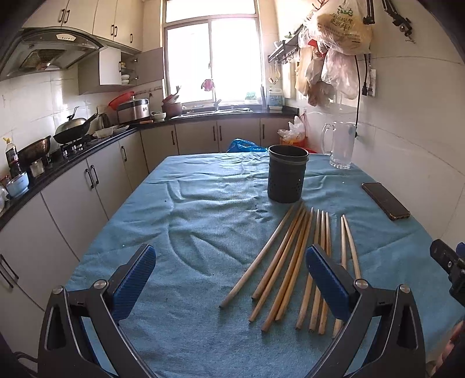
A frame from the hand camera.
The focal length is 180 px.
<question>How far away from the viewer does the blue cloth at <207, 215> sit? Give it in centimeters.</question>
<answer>Estimated at 32.4 centimeters.</answer>
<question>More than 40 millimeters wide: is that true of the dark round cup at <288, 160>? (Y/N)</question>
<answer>Y.</answer>
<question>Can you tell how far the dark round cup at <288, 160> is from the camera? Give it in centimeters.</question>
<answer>Estimated at 30.6 centimeters.</answer>
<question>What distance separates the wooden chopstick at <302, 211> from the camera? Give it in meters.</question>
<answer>It's about 0.319 meters away.</answer>
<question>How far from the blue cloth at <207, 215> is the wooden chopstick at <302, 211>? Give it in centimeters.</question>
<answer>That's roughly 17.9 centimeters.</answer>
